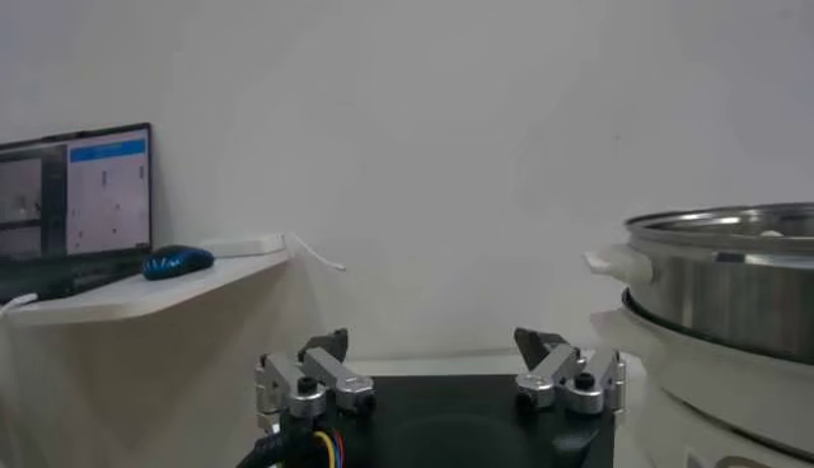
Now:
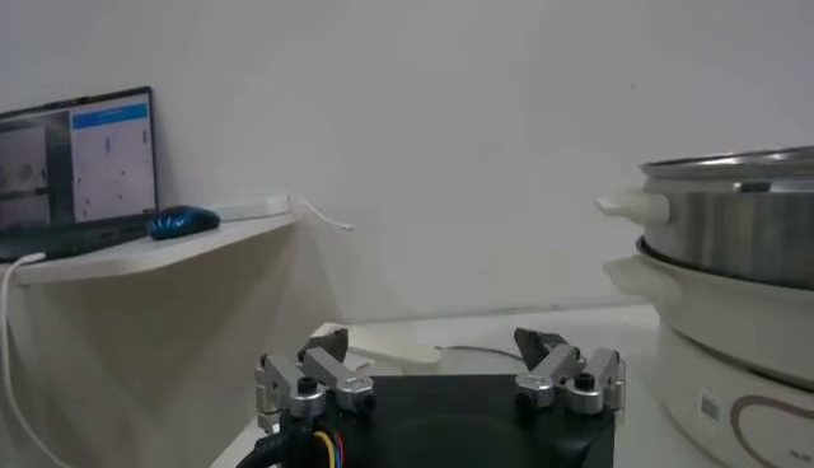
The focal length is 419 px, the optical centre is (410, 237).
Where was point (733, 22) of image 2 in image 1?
[709, 81]
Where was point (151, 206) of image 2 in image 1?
[145, 241]
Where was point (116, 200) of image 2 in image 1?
[109, 233]
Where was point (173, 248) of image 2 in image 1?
[168, 291]
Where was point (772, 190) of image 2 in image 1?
[746, 261]
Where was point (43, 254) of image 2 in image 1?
[35, 295]
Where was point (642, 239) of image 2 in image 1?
[628, 293]
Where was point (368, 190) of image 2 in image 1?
[361, 229]
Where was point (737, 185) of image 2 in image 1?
[714, 253]
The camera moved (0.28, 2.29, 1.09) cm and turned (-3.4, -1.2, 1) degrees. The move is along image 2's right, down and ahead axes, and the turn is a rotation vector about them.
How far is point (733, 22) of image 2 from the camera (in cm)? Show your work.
Same point in image 1: (709, 81)
Lens distortion: small
Without the rotation = (709, 81) rotated by (3.4, 1.2, -1) degrees = (727, 44)
Disparity in y = 44 - 22 = 22 px
Pixels from centre = 44 - 237 = -193 px
Depth = (focal length * move down - pixels from centre * move ahead) / disparity = (419 * 2.29 - (-193) * 1.09) / 22 = (959.51 - (-210.37)) / 22 = 1169.88 / 22 = 53.2 cm
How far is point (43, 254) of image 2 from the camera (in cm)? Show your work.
Same point in image 1: (35, 295)
Lens distortion: small
Without the rotation = (35, 295) rotated by (3.4, 1.2, -1) degrees = (54, 275)
Disparity in y = 275 - 254 = 21 px
Pixels from centre = 275 - 237 = 38 px
Depth = (focal length * move down - pixels from centre * move ahead) / disparity = (419 * 2.29 - 38 * 1.09) / 21 = (959.51 - 41.42) / 21 = 918.09 / 21 = 43.7 cm
